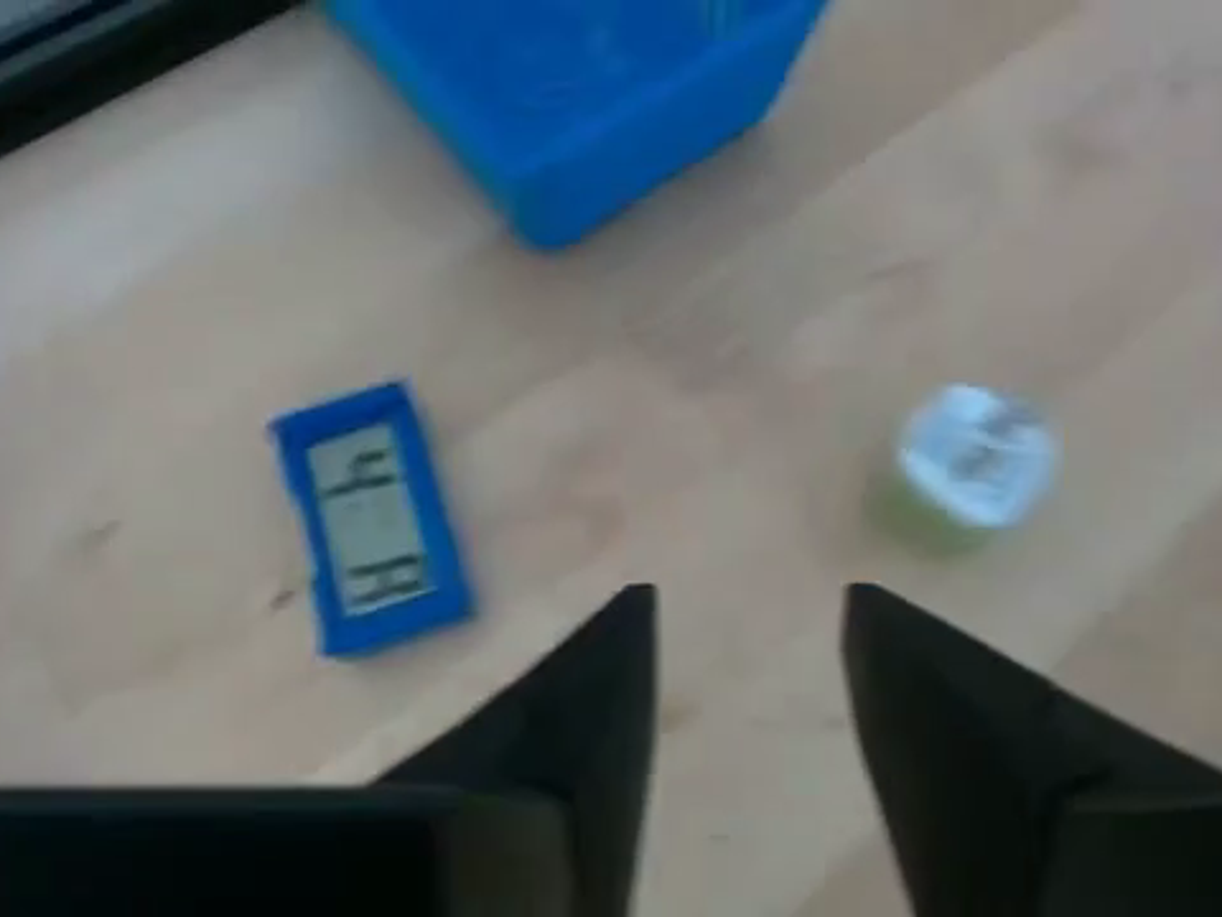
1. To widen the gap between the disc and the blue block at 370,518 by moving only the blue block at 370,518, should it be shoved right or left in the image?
left
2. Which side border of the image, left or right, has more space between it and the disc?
left
